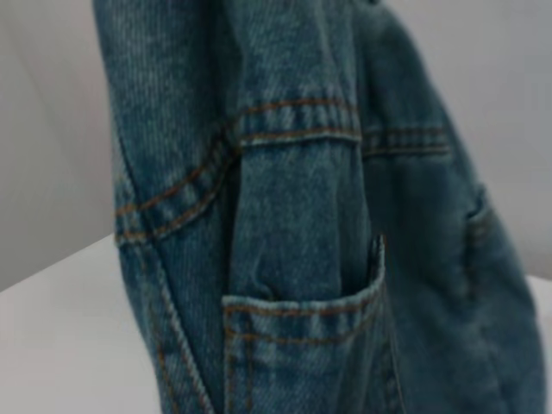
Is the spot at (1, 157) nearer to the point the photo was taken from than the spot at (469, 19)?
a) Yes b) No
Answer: b)
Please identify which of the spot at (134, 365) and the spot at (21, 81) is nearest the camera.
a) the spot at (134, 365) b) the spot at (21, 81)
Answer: a)
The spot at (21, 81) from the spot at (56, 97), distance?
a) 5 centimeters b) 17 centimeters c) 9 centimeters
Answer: a)
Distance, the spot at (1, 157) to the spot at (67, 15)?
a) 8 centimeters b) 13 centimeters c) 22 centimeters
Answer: c)
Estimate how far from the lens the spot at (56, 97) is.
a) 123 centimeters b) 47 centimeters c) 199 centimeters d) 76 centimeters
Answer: d)
